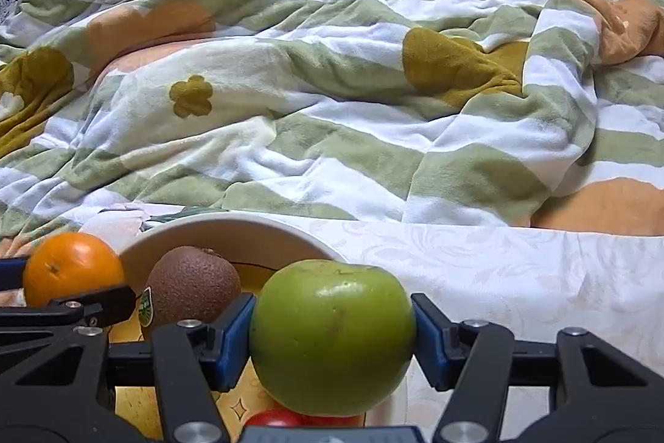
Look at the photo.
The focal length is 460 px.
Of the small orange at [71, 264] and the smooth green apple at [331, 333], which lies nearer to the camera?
smooth green apple
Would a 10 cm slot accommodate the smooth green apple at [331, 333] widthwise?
yes
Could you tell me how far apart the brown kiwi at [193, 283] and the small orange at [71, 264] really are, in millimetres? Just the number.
62
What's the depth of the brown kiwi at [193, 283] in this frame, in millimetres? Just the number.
216
